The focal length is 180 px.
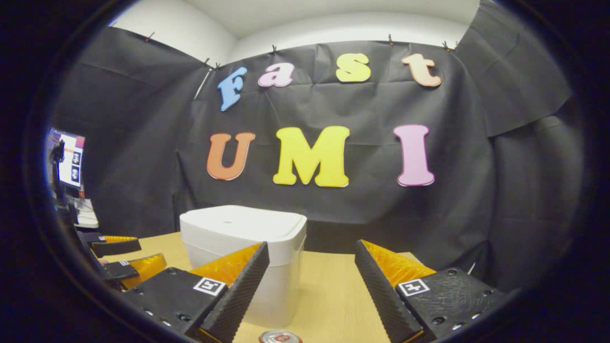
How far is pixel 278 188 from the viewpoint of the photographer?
871mm

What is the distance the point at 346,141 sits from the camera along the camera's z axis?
788 millimetres

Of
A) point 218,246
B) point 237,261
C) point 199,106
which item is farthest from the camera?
point 199,106

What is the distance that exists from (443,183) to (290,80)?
101.8cm

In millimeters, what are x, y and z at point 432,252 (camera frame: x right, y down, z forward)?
(588, 446, 597)

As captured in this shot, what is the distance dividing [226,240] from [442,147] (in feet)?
2.772

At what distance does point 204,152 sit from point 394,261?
1.183 metres

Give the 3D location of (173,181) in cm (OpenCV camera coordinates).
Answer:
(-94.2, 8.6, 102.5)

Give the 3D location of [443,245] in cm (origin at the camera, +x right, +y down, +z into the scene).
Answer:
(63.5, 40.4, 57.6)

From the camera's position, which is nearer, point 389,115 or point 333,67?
point 389,115

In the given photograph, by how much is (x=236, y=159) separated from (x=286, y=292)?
0.848 m

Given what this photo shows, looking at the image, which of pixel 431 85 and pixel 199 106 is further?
pixel 199 106

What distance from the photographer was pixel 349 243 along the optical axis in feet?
2.421

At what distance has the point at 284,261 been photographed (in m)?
0.227

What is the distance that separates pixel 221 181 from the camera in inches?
37.78

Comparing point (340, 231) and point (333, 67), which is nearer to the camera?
point (340, 231)

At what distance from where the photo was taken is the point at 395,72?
71.8 centimetres

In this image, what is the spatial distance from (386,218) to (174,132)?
4.755 feet

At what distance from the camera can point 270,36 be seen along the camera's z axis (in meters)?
1.491

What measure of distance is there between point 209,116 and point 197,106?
0.215 m

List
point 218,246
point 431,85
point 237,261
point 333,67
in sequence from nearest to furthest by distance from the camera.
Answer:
1. point 237,261
2. point 218,246
3. point 431,85
4. point 333,67

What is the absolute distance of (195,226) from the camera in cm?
23.1

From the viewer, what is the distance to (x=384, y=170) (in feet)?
2.337
